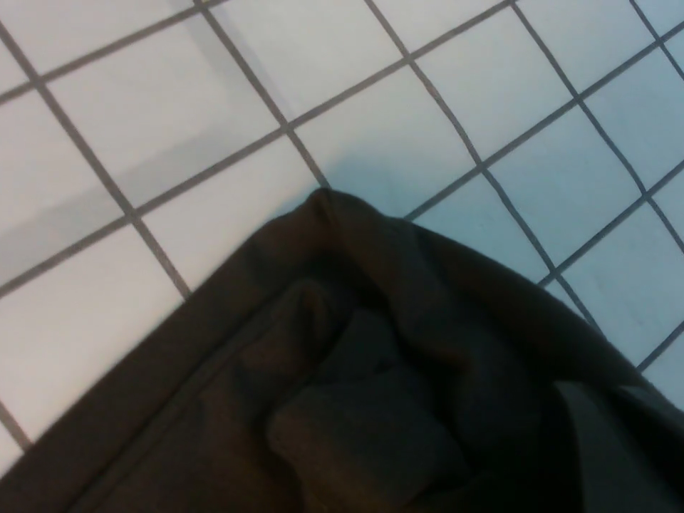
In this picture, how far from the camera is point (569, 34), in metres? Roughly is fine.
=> Around 0.21 metres
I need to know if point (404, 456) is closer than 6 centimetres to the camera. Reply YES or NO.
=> NO
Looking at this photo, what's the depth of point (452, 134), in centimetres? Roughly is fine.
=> Around 19 centimetres
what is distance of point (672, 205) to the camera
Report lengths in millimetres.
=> Around 211 millimetres
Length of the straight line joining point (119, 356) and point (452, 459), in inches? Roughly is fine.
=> Around 3 inches
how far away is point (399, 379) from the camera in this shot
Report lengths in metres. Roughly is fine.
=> Around 0.16 metres
